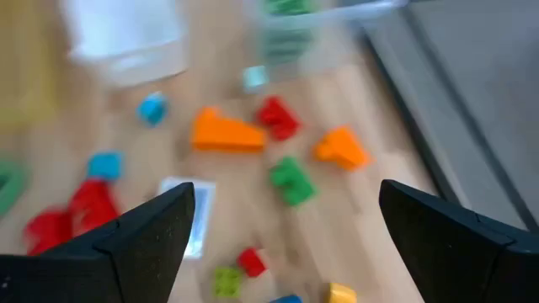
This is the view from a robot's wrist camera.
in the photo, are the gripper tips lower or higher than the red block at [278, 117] lower
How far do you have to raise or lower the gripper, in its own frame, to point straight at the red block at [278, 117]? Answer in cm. 3.8 cm down
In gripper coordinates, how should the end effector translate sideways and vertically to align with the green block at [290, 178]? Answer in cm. 1.8 cm to the right, then 10.8 cm down
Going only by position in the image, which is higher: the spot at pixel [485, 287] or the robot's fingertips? the robot's fingertips
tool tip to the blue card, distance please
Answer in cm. 25.5 cm
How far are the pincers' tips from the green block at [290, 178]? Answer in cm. 25.5 cm
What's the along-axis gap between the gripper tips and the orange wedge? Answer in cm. 25.4 cm
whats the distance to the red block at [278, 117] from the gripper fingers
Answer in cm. 28.9 cm
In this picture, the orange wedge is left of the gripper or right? left
